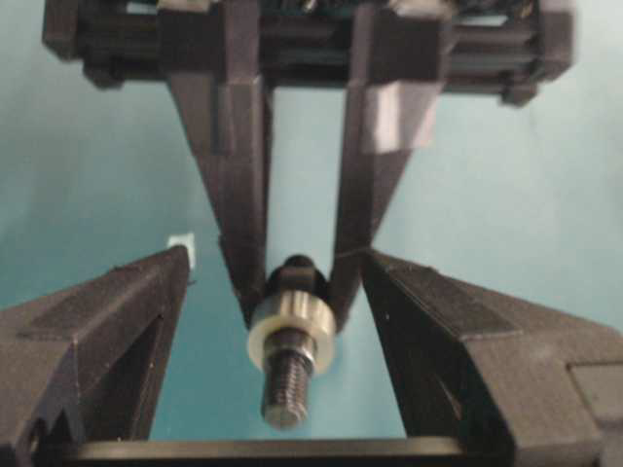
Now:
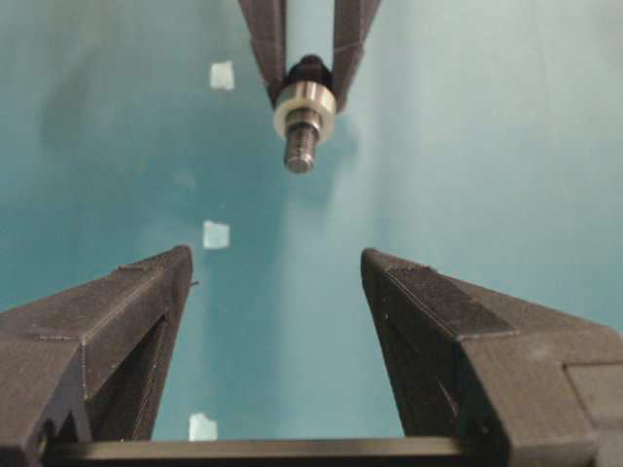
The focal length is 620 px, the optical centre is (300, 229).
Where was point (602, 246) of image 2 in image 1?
out of view
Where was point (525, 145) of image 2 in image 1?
hidden
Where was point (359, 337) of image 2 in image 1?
out of view
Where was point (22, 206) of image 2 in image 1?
out of view
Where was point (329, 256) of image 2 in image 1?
out of view
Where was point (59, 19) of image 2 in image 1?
out of view
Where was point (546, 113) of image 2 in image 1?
[573, 298]
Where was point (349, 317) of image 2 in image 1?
out of view
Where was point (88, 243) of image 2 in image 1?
out of view
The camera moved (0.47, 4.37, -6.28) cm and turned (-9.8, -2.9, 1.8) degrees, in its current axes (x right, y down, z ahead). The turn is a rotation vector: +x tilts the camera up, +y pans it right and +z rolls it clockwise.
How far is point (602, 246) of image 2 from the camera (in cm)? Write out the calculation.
In image 1: out of view, so can't triangulate
Depth ≈ 31.6 cm
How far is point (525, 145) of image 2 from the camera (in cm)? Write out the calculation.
In image 1: hidden, so can't triangulate
Depth ≈ 33.2 cm
